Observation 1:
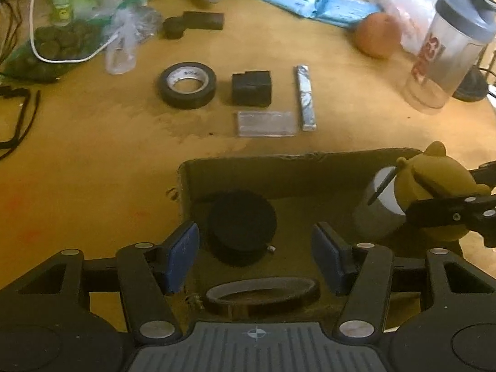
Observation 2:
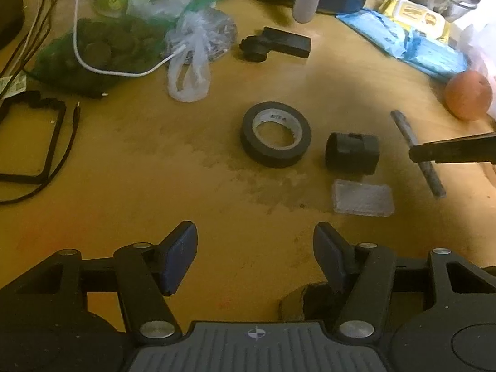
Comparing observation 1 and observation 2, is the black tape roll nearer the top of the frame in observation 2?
No.
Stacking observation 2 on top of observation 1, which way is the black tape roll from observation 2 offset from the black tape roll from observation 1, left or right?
Right.
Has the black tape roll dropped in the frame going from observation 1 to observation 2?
Yes.
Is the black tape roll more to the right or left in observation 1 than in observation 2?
Left.
